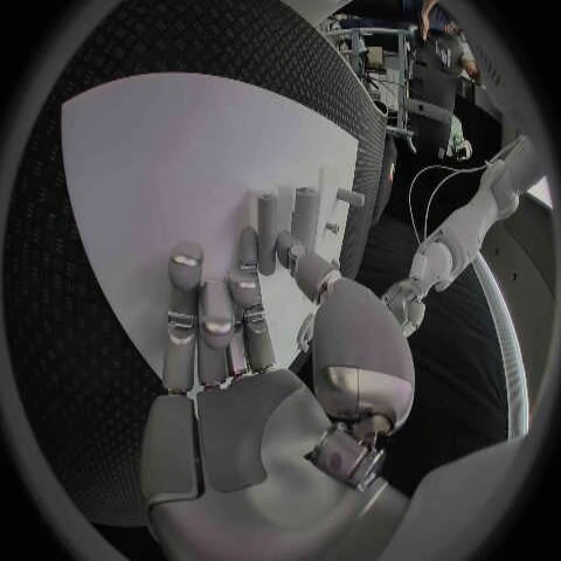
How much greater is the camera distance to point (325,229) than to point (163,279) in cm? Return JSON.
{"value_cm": 14.5}
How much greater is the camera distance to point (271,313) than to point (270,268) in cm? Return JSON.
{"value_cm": 7.2}
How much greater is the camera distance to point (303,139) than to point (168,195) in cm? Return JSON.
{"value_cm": 6.1}
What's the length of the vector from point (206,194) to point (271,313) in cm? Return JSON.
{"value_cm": 14.6}
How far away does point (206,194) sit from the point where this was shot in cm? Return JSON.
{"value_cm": 9.1}
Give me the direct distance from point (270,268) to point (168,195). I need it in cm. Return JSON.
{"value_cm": 8.9}
